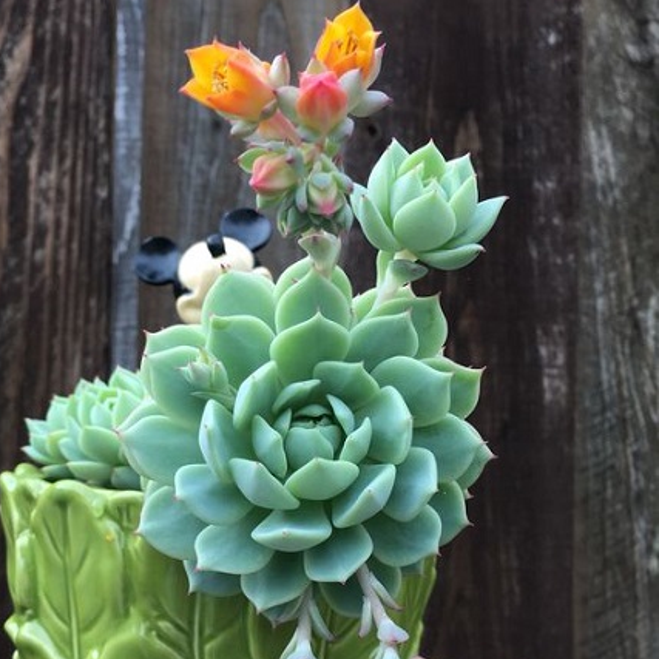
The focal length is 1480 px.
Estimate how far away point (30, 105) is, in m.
0.73
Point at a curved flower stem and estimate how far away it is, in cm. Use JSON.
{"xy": [381, 628], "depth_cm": 39.5}
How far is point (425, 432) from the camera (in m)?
0.45
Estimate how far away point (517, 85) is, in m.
0.75
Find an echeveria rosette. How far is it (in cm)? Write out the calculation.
Location: (303, 437)
Edges: (158, 548), (445, 326)
Apparent size = sqrt((445 - 158)^2 + (548 - 326)^2) = 363 px
True size: about 10.6 cm
Depth = focal length * true size / apparent size = 1480 * 10.6 / 363 = 43.2 cm
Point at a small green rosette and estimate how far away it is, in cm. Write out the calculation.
Location: (425, 209)
Edges: (355, 185), (490, 230)
Apparent size = sqrt((490 - 355)^2 + (230 - 185)^2) = 142 px
True size: about 4.2 cm
Depth = focal length * true size / apparent size = 1480 * 4.2 / 142 = 43.8 cm
